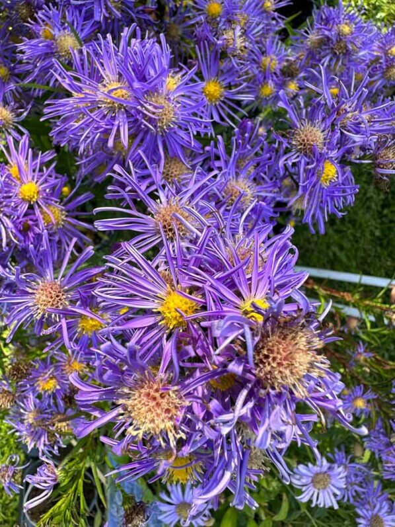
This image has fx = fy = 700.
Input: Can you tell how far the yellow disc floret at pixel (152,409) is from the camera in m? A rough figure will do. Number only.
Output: 0.15
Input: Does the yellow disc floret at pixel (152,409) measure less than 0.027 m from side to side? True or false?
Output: true
